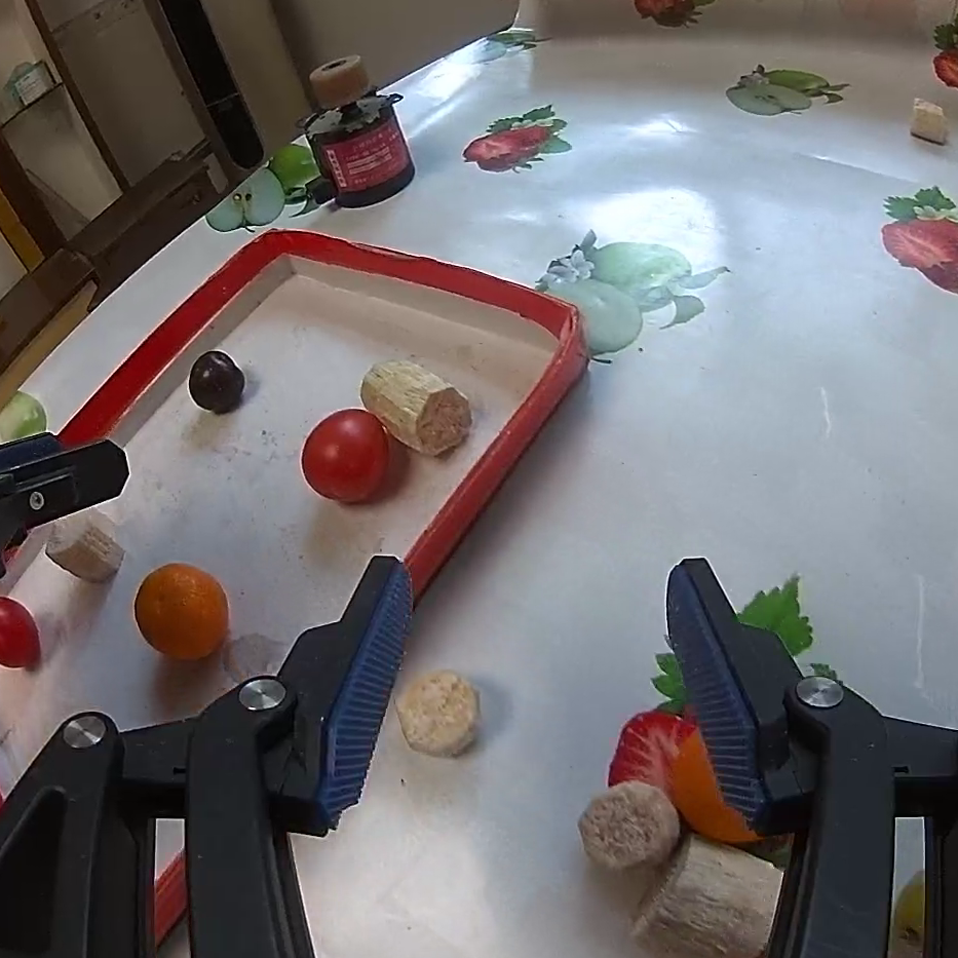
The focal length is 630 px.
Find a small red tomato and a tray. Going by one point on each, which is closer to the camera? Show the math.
Small red tomato: at (344, 455), depth ~ 21.0 cm
Tray: at (304, 307), depth ~ 31.1 cm
Depths: 21.0 < 31.1
Answer: small red tomato
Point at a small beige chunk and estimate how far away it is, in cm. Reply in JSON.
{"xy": [442, 705], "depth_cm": 15.8}
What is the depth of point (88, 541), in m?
0.208
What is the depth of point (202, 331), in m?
0.301
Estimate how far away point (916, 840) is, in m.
0.119
